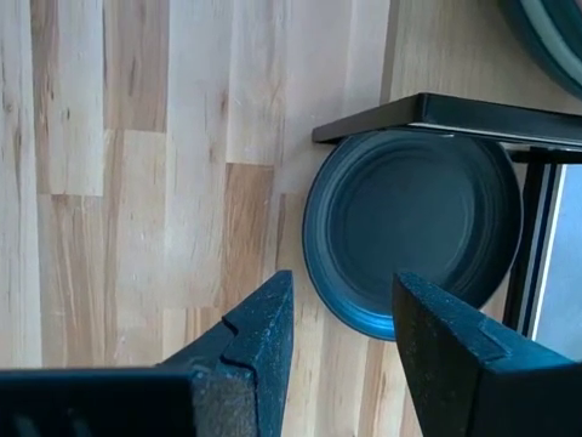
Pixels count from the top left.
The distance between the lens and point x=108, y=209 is 0.299 m.
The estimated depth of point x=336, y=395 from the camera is 0.362 m.
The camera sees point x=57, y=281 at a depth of 0.301 m.
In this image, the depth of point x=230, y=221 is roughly 0.317 m.
